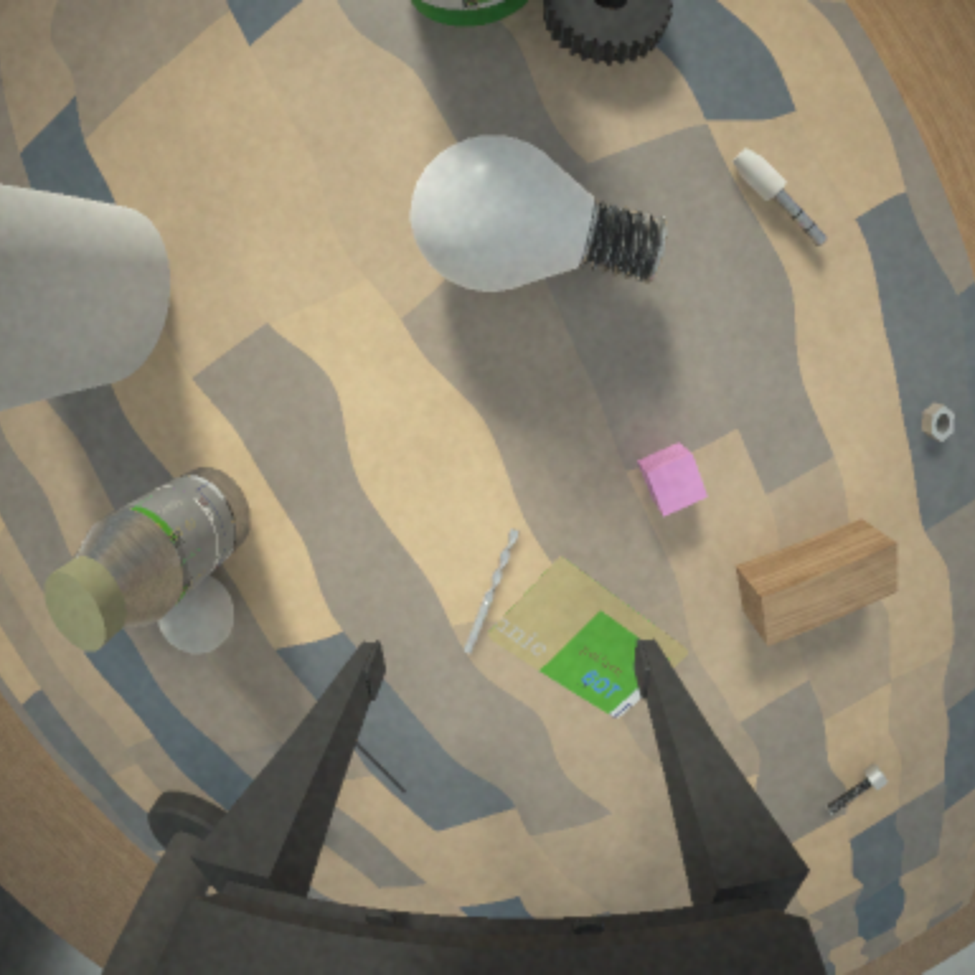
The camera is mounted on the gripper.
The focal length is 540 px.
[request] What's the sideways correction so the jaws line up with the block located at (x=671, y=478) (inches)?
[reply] Should be 2.4 in right.
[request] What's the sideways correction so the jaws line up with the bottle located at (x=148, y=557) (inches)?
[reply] Should be 5.0 in left.
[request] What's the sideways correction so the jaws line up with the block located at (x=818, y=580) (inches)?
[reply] Should be 5.1 in right.
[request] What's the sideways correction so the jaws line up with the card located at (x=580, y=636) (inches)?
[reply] Should be 1.2 in right.
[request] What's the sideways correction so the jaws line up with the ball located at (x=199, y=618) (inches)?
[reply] Should be 5.6 in left.
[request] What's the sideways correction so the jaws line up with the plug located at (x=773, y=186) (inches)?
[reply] Should be 4.1 in right.
